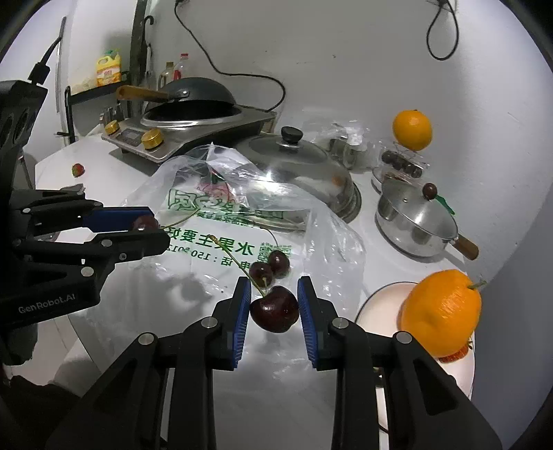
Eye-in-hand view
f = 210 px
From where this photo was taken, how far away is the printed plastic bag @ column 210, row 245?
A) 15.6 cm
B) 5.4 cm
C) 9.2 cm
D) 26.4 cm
D
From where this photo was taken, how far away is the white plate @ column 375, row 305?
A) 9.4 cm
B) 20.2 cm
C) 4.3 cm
B
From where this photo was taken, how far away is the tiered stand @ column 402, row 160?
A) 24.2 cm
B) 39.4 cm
B
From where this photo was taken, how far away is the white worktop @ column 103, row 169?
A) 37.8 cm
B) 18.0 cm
A
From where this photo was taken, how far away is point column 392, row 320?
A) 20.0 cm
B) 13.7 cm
A
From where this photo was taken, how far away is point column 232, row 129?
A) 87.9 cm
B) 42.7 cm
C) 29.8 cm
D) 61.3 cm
B
